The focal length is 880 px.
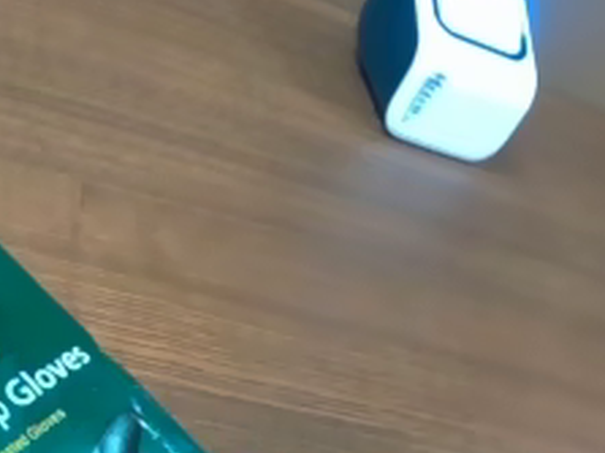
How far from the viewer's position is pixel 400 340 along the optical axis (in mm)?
426

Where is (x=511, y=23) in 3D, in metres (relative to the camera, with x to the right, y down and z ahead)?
(0.123, -0.123, 0.588)

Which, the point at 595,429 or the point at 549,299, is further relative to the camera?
the point at 549,299

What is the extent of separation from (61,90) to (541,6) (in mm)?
421

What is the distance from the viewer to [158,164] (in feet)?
1.39

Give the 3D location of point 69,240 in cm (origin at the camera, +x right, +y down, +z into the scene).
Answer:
(-9.7, 0.5, 35.6)

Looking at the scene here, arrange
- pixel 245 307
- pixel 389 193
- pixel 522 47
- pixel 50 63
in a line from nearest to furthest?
pixel 245 307
pixel 50 63
pixel 389 193
pixel 522 47

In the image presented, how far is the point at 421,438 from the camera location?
1.261 ft

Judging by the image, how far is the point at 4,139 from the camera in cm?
37.9

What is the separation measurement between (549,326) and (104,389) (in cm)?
29.1

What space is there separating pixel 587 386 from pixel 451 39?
211 mm

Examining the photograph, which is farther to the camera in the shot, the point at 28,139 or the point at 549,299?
the point at 549,299

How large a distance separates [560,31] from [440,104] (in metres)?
0.22

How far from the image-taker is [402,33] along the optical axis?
56.5 centimetres

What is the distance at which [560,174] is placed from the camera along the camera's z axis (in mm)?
659

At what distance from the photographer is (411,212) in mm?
516

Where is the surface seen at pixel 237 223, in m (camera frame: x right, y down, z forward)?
(-0.032, -0.001, 0.424)

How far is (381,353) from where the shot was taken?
411 mm

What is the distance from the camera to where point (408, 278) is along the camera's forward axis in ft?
1.53

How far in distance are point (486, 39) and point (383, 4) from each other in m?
0.07

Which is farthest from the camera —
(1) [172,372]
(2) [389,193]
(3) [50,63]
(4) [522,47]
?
(4) [522,47]

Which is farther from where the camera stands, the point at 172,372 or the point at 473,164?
the point at 473,164

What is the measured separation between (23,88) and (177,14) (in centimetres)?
15.5
